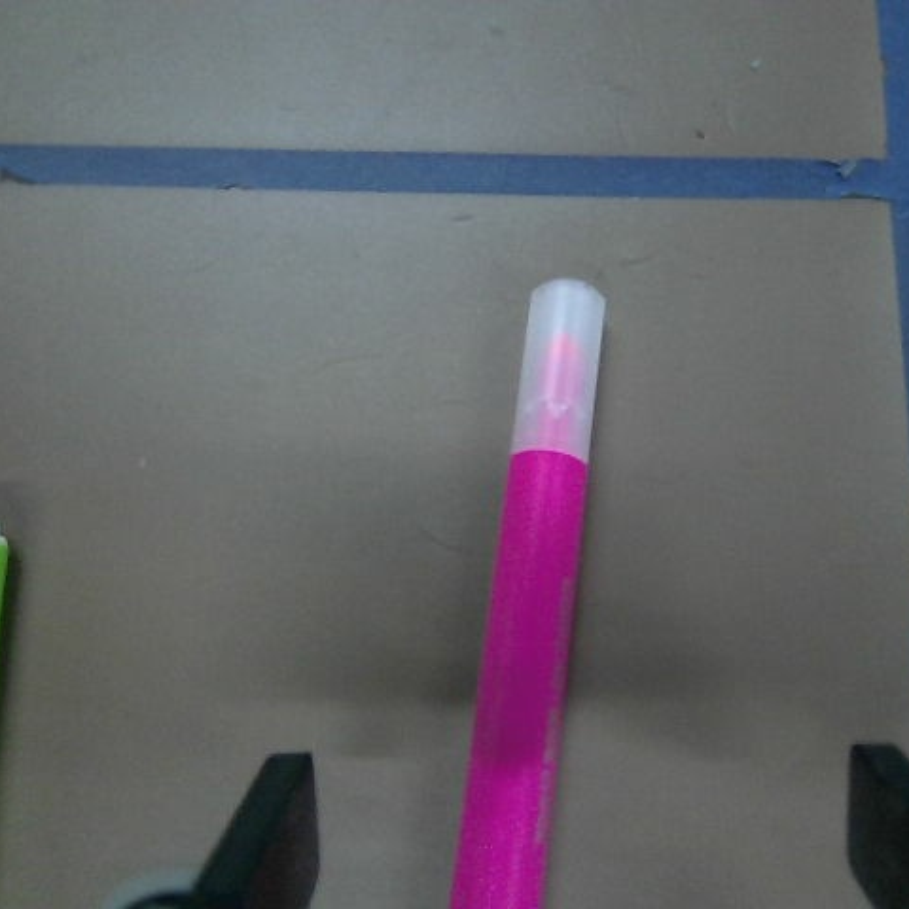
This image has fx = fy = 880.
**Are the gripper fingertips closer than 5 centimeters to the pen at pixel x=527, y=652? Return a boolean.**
True

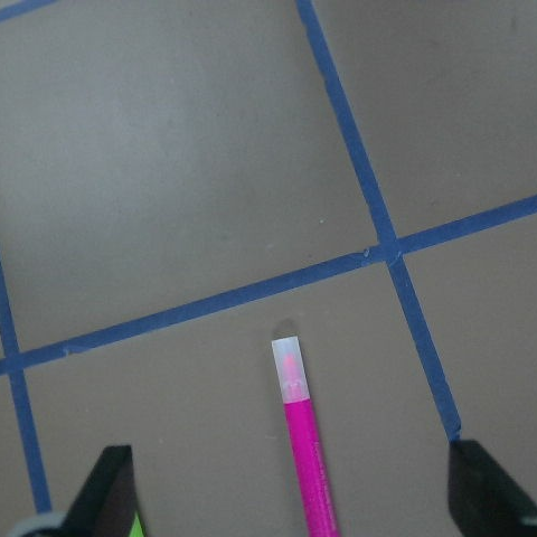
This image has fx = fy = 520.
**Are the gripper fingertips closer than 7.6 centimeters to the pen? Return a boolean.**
False

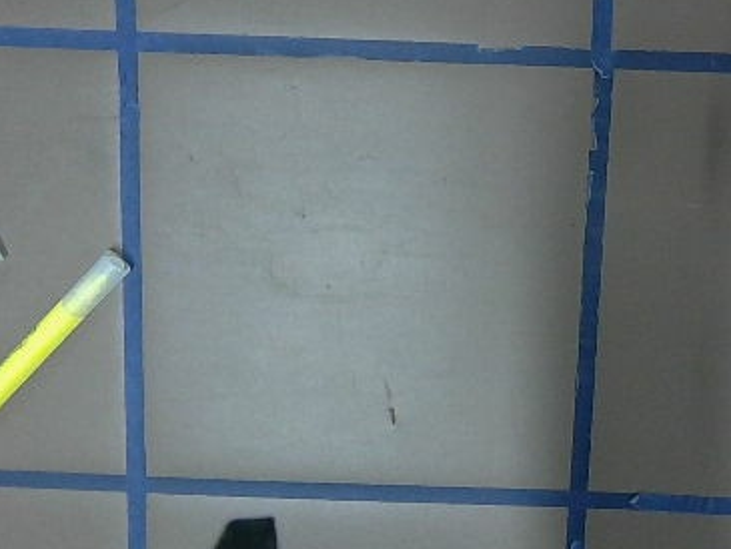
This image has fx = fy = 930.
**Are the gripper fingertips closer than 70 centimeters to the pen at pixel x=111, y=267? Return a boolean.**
True

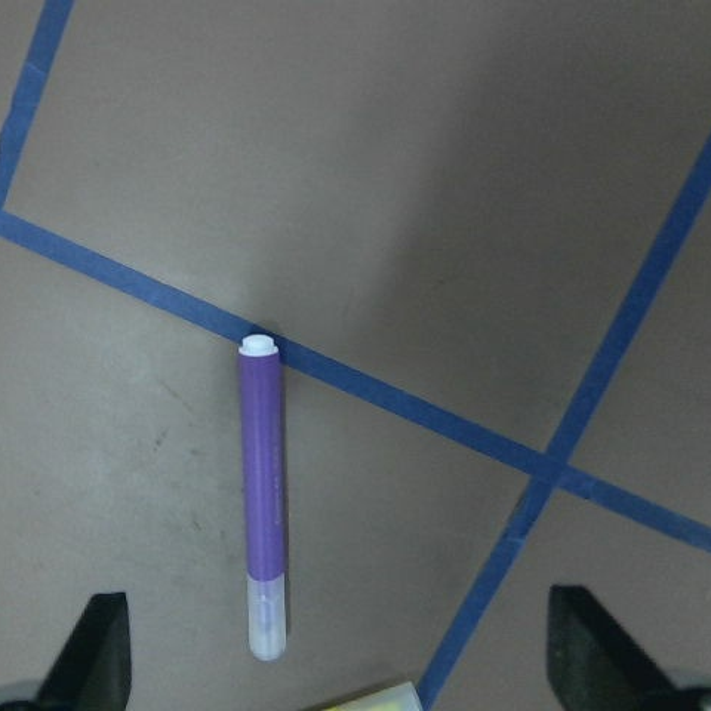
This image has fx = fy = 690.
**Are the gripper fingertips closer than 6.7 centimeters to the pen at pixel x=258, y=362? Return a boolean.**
False

